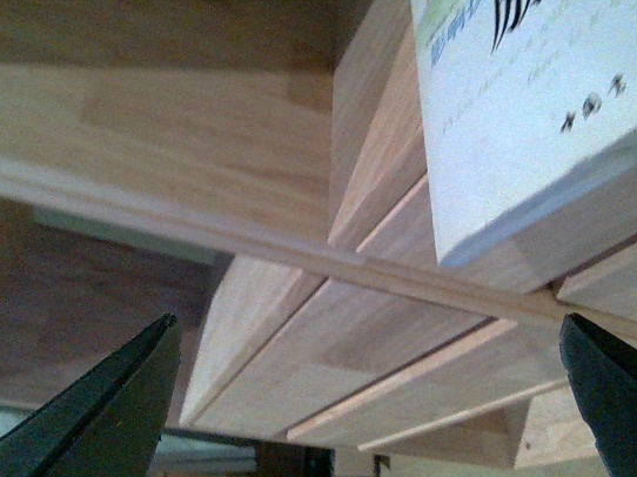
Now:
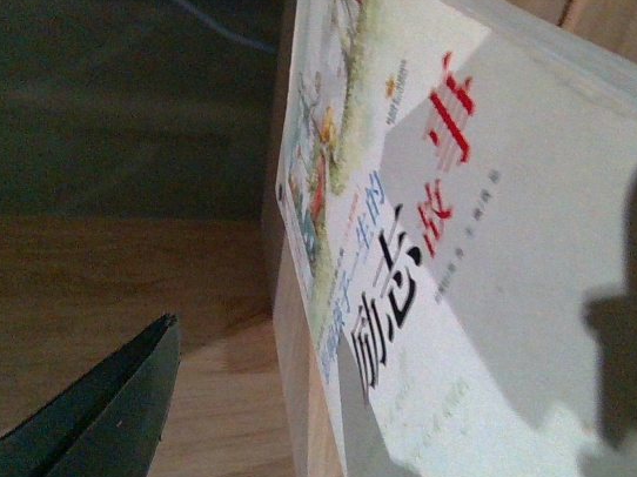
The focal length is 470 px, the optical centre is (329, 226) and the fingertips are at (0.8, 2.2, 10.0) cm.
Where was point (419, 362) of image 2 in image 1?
out of view
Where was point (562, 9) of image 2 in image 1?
out of view
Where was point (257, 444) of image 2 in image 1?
[302, 159]
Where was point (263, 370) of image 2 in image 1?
[318, 110]
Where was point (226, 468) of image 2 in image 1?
[274, 165]
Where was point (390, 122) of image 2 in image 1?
out of view
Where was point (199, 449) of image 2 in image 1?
[253, 144]
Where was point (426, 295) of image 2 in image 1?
out of view
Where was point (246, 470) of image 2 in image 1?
[289, 173]
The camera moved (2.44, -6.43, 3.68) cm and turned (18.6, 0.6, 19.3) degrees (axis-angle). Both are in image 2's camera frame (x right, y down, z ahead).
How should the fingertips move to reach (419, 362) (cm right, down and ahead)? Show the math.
In image 1: out of view, so can't triangulate
Depth ~ 9.1 cm
Right of the camera = (x - centre x) * depth / focal length = (419 - 329) * 9.1 / 470 = 1.7 cm
Down from the camera = (y - centre y) * depth / focal length = (362 - 226) * 9.1 / 470 = 2.6 cm
Offset = (right, down, depth) - fingertips = (1.7, 2.6, 9.1) - (0.8, 2.2, 10.0) = (0.9, 0.4, -0.9) cm
Is that point where the fingertips would close? yes
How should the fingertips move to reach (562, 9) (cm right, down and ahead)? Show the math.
In image 1: out of view, so can't triangulate
Depth ~ 9.1 cm
Right of the camera = (x - centre x) * depth / focal length = (562 - 329) * 9.1 / 470 = 4.5 cm
Down from the camera = (y - centre y) * depth / focal length = (9 - 226) * 9.1 / 470 = -4.2 cm
Offset = (right, down, depth) - fingertips = (4.5, -4.2, 9.1) - (0.8, 2.2, 10.0) = (3.7, -6.4, -0.9) cm
Is that point where the fingertips would close? no
